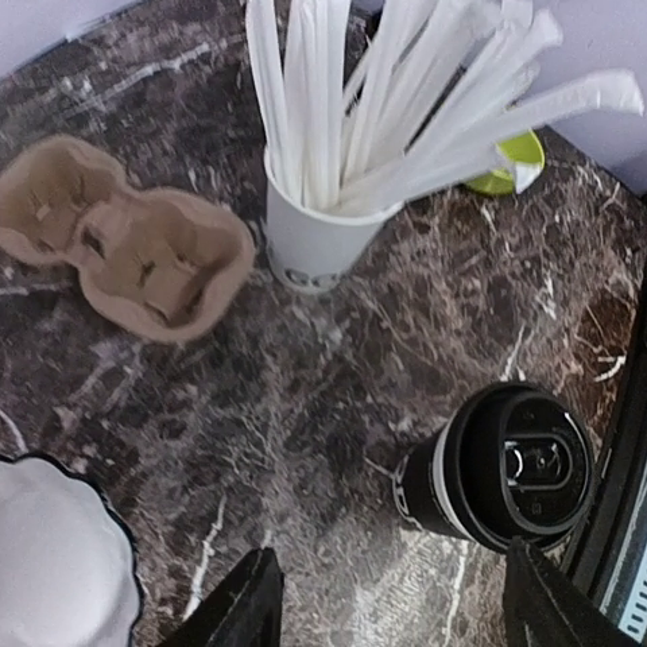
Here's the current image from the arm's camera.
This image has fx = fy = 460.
To reach the brown two-cup carrier from the image centre, should the gripper move away from or towards the image's right edge?
Away from
After a horizontal flip of this photo, the gripper would be on which side of the brown two-cup carrier: right or left?
Left
To push the lime-green bowl at pixel (530,151) out of the shot without it ever being centred, should the camera turn right or left?
Left
